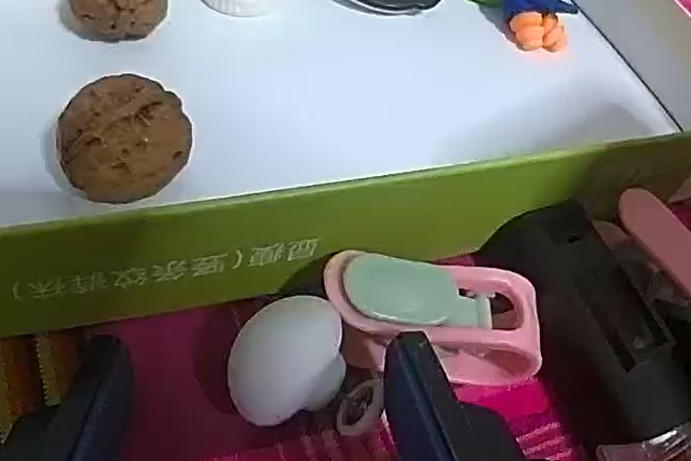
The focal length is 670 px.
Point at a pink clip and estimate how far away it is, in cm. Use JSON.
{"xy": [431, 307], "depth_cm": 12.1}
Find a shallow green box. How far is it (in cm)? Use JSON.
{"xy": [150, 280], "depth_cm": 12.1}
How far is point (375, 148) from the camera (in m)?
0.175
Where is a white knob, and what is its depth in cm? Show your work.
Position in the image: (285, 361)
Opposite edges: (281, 299), (289, 418)
Size in pixels = sqrt((289 - 281)**2 + (418 - 299)**2) = 119 px
True size ~ 2.1 cm
Distance from the camera = focal length * true size / size in pixels = 670 * 2.1 / 119 = 11.8 cm
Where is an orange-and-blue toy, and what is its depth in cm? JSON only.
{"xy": [539, 10], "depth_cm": 21.1}
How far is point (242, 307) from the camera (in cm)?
14.0
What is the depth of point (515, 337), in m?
0.122
